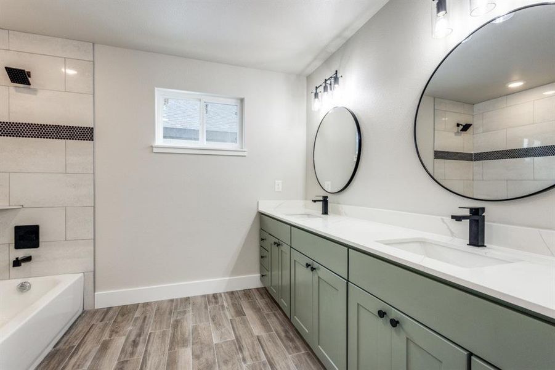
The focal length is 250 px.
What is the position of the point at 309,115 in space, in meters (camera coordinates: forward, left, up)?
(2.88, -0.37, 0.80)

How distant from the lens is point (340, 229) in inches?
60.6

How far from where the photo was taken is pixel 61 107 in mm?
2197

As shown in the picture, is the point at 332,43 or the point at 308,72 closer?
the point at 332,43

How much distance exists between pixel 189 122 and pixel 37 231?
63.4 inches

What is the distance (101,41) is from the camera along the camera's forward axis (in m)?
2.24

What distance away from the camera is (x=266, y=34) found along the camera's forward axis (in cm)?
211

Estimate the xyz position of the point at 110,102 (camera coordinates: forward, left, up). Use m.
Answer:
(2.33, 1.55, 0.76)

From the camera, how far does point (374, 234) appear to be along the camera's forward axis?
142cm

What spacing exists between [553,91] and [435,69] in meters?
0.55

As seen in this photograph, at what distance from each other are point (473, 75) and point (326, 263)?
121 cm

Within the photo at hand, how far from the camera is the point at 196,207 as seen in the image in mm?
2576

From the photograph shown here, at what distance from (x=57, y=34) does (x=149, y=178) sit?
4.61ft

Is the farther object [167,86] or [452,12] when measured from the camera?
[167,86]

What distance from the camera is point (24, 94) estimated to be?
2113 millimetres

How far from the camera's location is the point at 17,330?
1.38 meters

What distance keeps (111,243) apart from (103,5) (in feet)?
6.35

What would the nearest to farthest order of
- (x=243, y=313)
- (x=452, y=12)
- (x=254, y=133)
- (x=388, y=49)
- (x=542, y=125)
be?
(x=542, y=125)
(x=452, y=12)
(x=388, y=49)
(x=243, y=313)
(x=254, y=133)

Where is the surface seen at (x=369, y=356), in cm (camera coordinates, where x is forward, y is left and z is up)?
(110, -40, -75)

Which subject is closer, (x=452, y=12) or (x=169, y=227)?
(x=452, y=12)

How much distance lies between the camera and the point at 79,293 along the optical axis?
2182 mm

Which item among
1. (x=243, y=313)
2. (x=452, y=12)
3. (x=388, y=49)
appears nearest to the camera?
(x=452, y=12)

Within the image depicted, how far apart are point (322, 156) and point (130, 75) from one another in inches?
78.9
